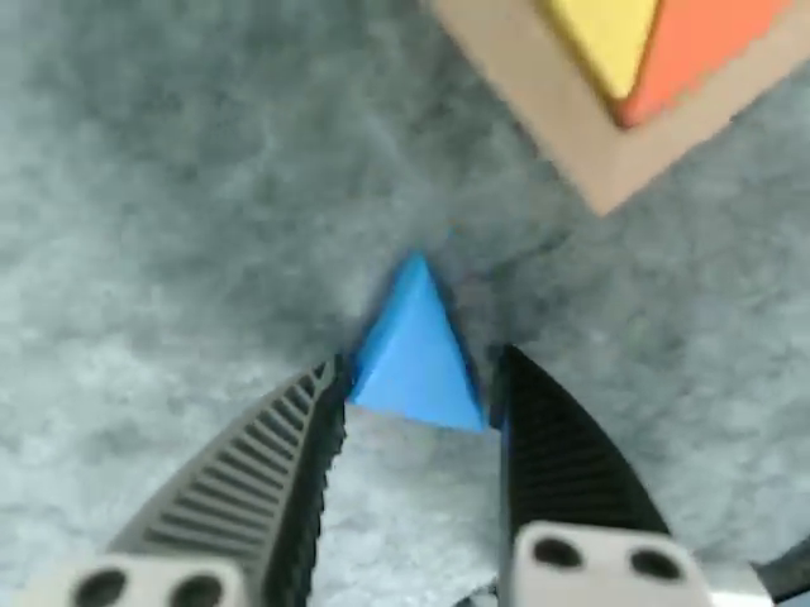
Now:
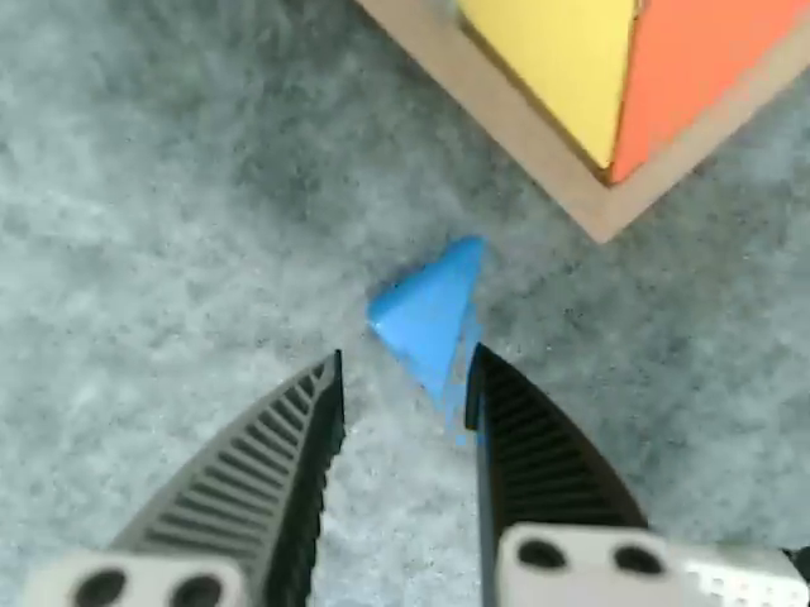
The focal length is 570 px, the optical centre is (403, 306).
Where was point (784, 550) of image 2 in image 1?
[754, 566]
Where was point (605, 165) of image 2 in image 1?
[624, 92]
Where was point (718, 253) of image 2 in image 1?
[741, 231]
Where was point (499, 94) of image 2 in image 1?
out of view
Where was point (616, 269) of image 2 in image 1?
[612, 247]
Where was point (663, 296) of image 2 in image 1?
[665, 283]
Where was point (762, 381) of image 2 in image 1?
[764, 384]
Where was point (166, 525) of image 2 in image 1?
on the gripper
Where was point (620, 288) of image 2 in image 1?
[614, 272]
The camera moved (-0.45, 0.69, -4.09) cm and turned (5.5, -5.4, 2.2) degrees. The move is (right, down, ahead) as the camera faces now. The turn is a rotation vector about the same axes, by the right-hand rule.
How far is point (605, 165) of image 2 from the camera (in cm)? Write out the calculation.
In image 1: (624, 92)
Lens distortion: small
Without the rotation = (624, 92) rotated by (-5.5, 5.4, -2.2) degrees = (672, 136)
Shift in x = 672 − 605 = 67 px
Pixels from centre = 672 − 403 = 269 px
Depth = (focal length × move right − pixels from centre × move ahead) ÷ shift = (570 × (-0.45) − 269 × (-4.09)) ÷ 67 = (-256.5 − (-1100.21)) ÷ 67 = 843.71 ÷ 67 = 12.6 cm
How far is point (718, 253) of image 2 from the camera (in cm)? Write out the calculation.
In image 1: (741, 231)
Lens distortion: small
Without the rotation = (741, 231) rotated by (-5.5, 5.4, -2.2) degrees = (812, 269)
Shift in x = 812 − 718 = 94 px
Pixels from centre = 812 − 403 = 409 px
Depth = (focal length × move right − pixels from centre × move ahead) ÷ shift = (570 × (-0.45) − 409 × (-4.09)) ÷ 94 = (-256.5 − (-1672.81)) ÷ 94 = 1416.31 ÷ 94 = 15.1 cm
